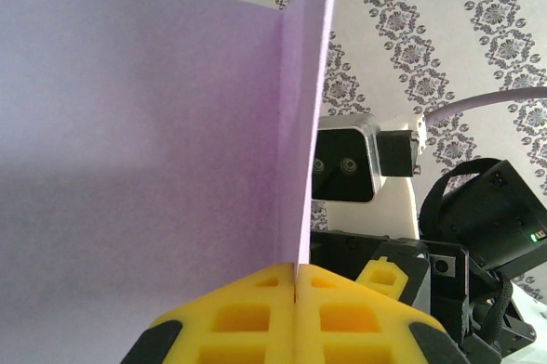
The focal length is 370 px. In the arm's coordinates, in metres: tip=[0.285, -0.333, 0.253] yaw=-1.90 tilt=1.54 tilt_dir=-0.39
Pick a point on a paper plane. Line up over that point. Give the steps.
Paper plane: pixel (140, 110)
Spot straight below the gripper: (87, 359)
Gap right in the image ≈ -0.049 m (measured parallel to the ground, though from here the point appears right of the landing spot)
Gap up in the image ≈ 0.045 m
Image right, in the arm's axes = (cos(yaw), sin(yaw)) = (cos(-1.90), sin(-1.90)) = (-0.323, -0.946)
Image up, in the arm's axes = (-sin(yaw), cos(yaw)) = (0.946, -0.323)
Move = gap right × image right + gap up × image up = -0.049 × (-0.323, -0.946) + 0.045 × (0.946, -0.323) = (0.058, 0.032) m
Target = tip + move = (0.285, -0.333) + (0.058, 0.032) = (0.343, -0.301) m
Length of the move = √(0.058² + 0.032²) = 0.066 m
Lined up before the move (within 0.02 m)? 0.066 ≥ 0.02, so no
